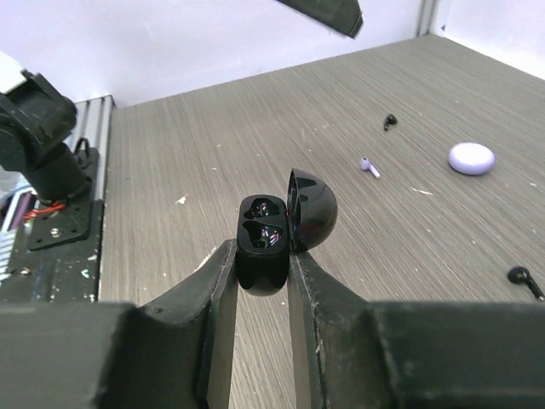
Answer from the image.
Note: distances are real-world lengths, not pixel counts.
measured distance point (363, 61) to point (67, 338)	74 centimetres
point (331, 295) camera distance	9 centimetres
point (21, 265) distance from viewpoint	37 centimetres
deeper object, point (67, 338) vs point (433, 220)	point (433, 220)
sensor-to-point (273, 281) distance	13 centimetres
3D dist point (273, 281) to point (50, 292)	32 centimetres
